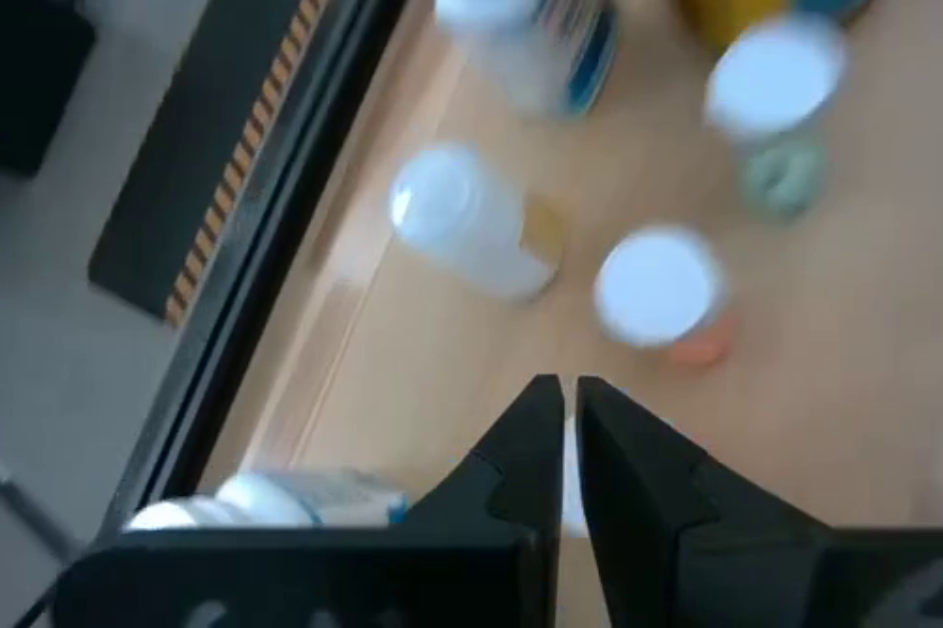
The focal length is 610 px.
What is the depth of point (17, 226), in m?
2.190
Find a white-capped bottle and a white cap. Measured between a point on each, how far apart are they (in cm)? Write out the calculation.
White-capped bottle: at (477, 224), depth ≈ 17.3 cm
White cap: at (778, 72), depth ≈ 14.0 cm
Difference in the image plane ≈ 7.8 cm
Depth difference = 17.3 − 14.0 = 3.3 cm
Distance = √(difference in the image plane² + depth difference²) = √(7.8² + 3.3²) = 8.5 cm
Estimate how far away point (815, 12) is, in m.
0.181
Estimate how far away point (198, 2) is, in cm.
201.6
